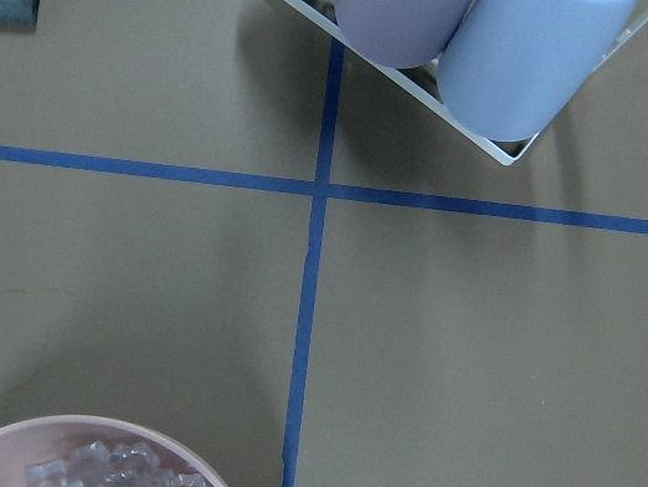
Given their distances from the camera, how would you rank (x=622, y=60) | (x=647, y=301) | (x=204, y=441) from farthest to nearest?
(x=622, y=60), (x=647, y=301), (x=204, y=441)

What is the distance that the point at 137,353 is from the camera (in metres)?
0.377

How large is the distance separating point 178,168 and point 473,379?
24.7 centimetres

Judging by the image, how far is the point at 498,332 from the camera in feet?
1.272

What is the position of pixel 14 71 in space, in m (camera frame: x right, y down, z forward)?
(-0.218, -0.121, 0.403)

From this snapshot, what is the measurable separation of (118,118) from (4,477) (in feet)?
0.779

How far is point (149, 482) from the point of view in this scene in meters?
0.337

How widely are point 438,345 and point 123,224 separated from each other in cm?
22.9

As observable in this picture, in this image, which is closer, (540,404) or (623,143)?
(540,404)

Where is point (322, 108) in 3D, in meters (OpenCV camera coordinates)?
(-0.001, -0.095, 0.408)

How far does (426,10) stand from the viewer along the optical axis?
0.307 meters

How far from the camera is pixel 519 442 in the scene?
14.86 inches

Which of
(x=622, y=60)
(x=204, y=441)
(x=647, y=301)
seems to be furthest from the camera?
(x=622, y=60)

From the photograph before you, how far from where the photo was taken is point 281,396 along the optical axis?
37.6cm

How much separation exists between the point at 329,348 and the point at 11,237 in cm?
22.7

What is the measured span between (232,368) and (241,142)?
0.155 m

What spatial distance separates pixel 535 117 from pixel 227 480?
29.0 centimetres

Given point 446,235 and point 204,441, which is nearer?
point 204,441

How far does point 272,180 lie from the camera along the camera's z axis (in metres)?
0.398

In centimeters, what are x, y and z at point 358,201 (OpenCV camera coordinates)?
(2.4, -2.9, 39.8)

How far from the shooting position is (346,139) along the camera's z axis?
405 mm

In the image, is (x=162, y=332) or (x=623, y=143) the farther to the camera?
(x=623, y=143)

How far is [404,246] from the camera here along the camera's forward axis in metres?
0.395
